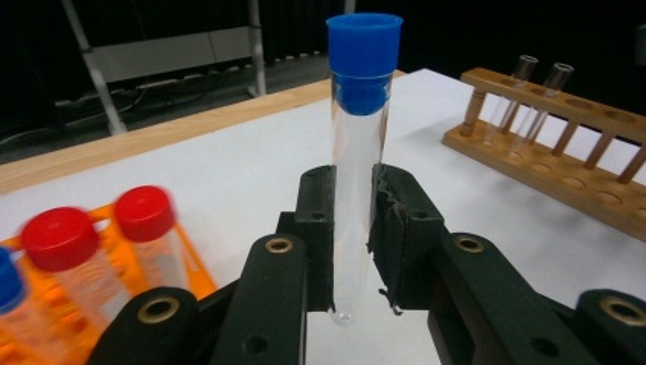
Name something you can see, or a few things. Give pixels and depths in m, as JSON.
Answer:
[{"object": "blue cap", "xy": [364, 47], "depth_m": 0.060}, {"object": "wooden rack", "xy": [549, 152], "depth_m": 0.357}]

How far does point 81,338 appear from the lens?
15.4 cm

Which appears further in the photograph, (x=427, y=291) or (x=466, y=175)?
(x=466, y=175)

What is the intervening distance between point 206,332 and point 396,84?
0.52m

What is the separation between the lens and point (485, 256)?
6.7 centimetres

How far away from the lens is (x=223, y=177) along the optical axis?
0.33 m

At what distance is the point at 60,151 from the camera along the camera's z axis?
1.274 feet

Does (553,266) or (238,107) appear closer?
(553,266)

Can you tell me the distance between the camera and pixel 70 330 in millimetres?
157

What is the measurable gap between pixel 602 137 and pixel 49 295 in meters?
0.45

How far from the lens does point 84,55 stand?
1304 mm

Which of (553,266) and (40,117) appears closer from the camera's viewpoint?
(553,266)

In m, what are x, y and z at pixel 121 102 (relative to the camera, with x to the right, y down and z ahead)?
(-1.088, -0.435, 1.768)

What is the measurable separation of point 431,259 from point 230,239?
0.22 meters

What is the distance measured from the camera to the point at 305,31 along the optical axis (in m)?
2.30

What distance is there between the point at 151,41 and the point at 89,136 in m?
0.53

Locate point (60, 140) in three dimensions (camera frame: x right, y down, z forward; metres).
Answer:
(-1.198, -0.195, 1.493)

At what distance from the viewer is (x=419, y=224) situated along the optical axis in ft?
0.24
